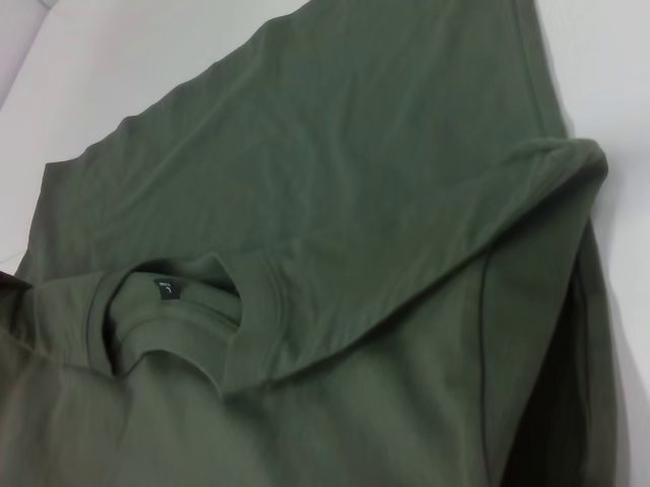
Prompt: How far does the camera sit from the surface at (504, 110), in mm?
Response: Around 316 mm

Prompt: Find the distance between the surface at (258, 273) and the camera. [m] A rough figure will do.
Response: Around 0.36 m

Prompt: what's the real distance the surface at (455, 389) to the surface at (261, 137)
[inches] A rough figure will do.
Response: Around 10 in

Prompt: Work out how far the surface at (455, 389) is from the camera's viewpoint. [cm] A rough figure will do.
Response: Around 25 cm

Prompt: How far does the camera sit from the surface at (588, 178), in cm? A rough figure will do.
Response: Around 26 cm

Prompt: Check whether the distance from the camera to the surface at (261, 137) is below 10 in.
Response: No

